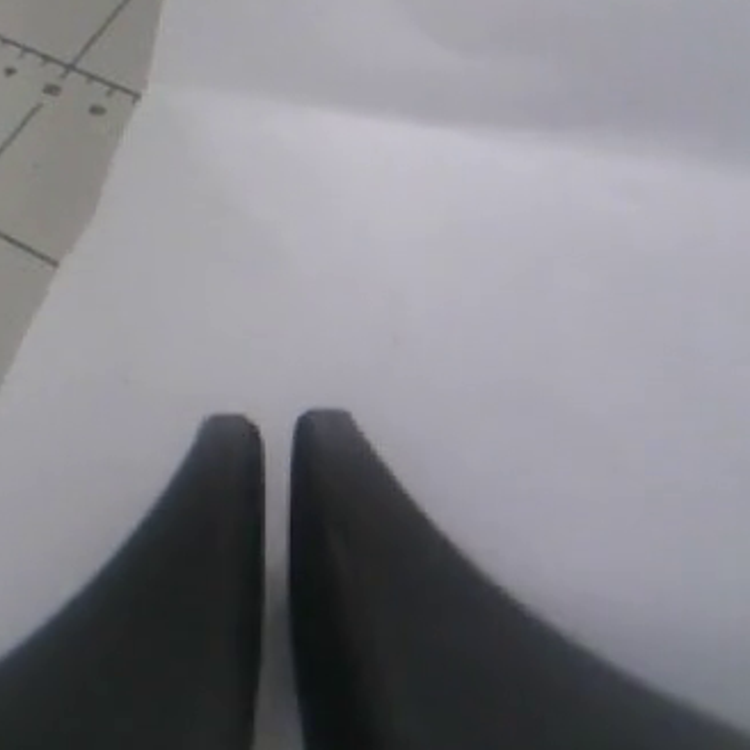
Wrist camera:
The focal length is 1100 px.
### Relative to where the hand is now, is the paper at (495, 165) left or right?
right

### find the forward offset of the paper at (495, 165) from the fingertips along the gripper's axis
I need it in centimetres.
about 4.5 centimetres

